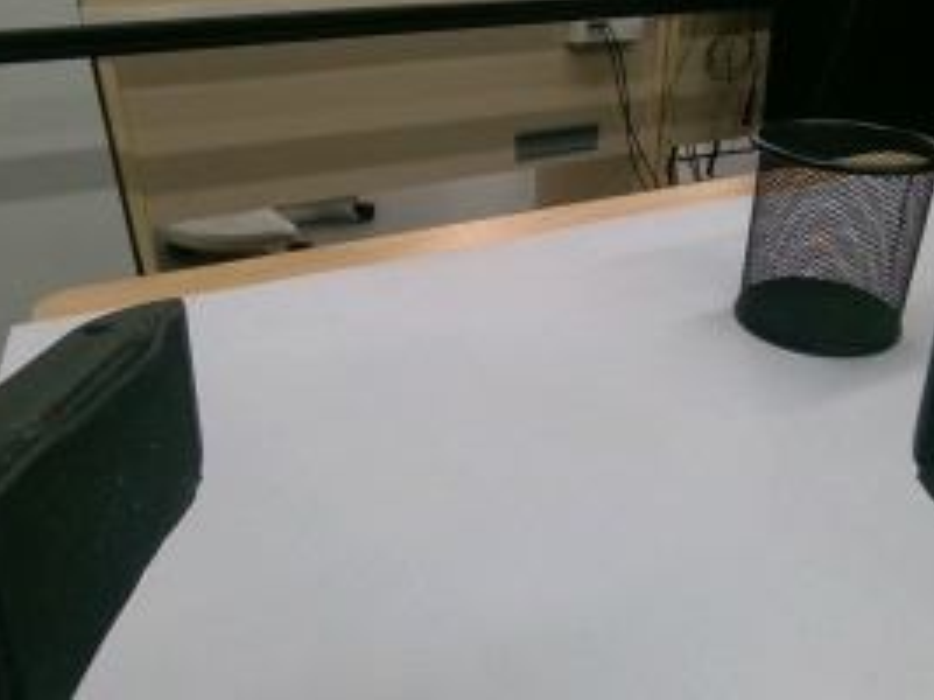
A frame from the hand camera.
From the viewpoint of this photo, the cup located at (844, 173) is 33.5 cm away.
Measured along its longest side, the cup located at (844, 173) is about 12.5 cm.
